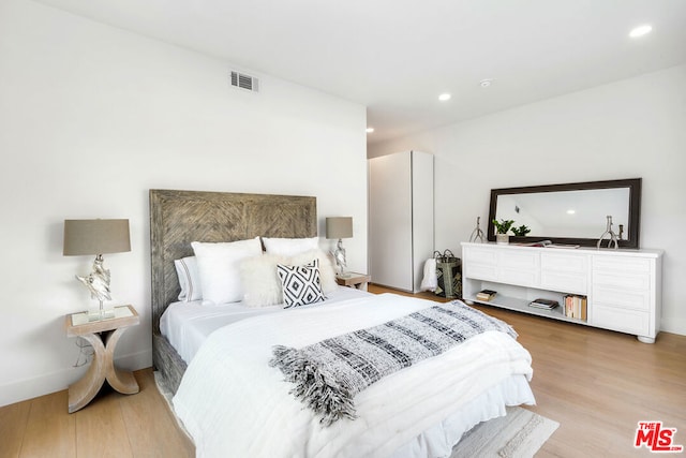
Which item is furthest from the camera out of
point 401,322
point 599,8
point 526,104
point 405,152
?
point 405,152

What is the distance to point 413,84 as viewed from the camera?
358 cm

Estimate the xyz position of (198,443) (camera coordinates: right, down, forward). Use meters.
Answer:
(-0.66, 0.98, 1.47)

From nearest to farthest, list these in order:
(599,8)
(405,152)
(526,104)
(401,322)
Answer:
1. (401,322)
2. (599,8)
3. (526,104)
4. (405,152)

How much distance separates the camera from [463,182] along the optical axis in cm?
499

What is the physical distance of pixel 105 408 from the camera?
2.13m

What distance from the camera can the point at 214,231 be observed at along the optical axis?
9.74 feet

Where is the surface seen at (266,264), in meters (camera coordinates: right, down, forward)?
(-0.61, 0.28, 2.56)

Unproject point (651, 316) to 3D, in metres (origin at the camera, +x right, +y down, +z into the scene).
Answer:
(2.90, 0.83, 3.03)

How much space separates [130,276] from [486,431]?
2.76m

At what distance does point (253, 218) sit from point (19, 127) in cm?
176

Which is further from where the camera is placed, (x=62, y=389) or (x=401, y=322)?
(x=62, y=389)

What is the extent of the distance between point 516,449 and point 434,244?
12.6ft

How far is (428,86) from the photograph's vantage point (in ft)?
11.9

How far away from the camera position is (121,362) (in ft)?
8.52

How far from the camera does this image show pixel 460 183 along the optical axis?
502cm

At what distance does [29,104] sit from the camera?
2.22 meters

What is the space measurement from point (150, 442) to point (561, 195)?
4.60 metres

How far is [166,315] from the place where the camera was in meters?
2.49

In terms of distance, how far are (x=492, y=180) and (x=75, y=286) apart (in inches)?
191

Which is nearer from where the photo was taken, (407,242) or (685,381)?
(685,381)

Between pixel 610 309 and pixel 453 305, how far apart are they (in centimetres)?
219

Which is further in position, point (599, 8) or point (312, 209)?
point (312, 209)
